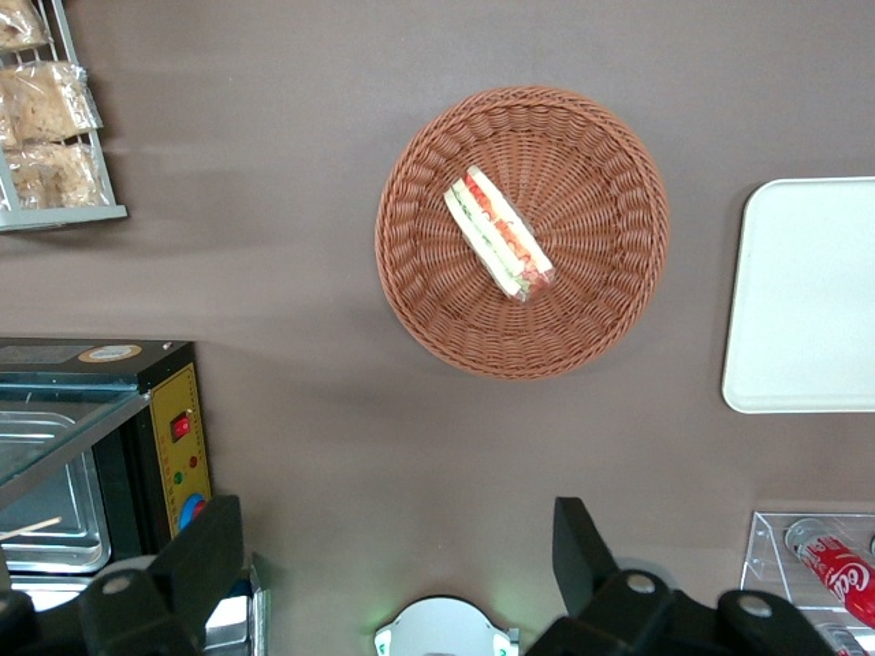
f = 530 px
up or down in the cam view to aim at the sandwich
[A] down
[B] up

B

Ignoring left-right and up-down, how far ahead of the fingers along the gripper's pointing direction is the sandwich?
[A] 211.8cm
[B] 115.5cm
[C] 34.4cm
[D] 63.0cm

C

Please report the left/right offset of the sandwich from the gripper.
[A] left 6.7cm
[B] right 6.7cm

B

